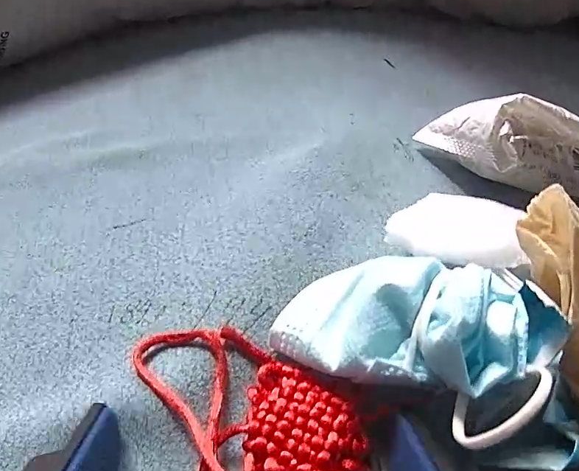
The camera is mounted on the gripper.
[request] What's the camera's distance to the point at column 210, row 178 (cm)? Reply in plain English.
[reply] Measured from the camera, the point at column 210, row 178 is 19.3 centimeters away.
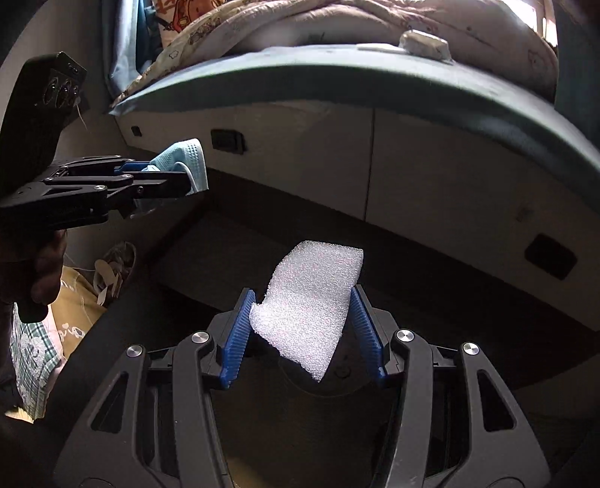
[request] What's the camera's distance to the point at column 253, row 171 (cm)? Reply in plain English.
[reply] Measured from the camera, the point at column 253, row 171 is 33.8 centimeters away.
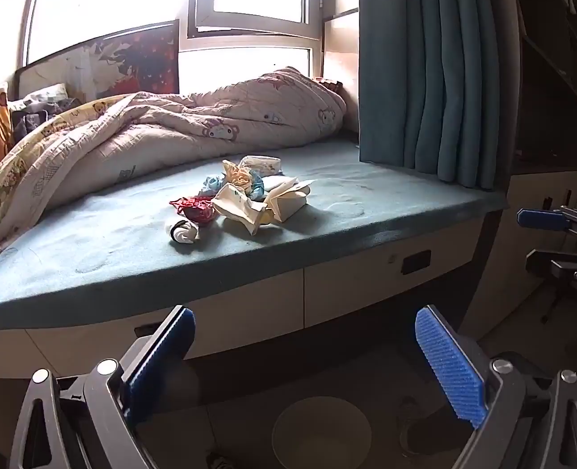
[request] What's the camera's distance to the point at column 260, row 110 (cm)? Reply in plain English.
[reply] Measured from the camera, the point at column 260, row 110 is 76.2 centimeters away.
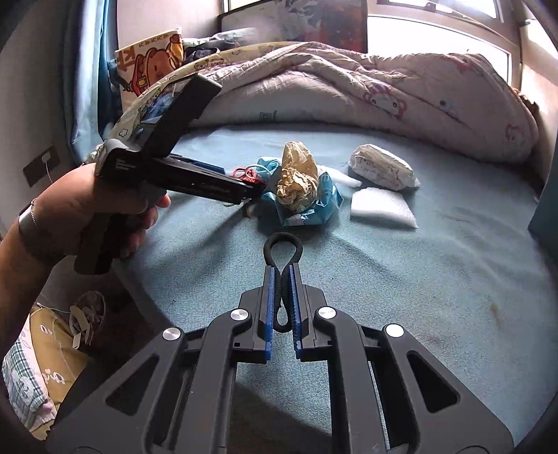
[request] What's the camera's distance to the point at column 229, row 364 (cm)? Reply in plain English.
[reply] Measured from the camera, the point at column 229, row 364 is 5.4 centimeters away.
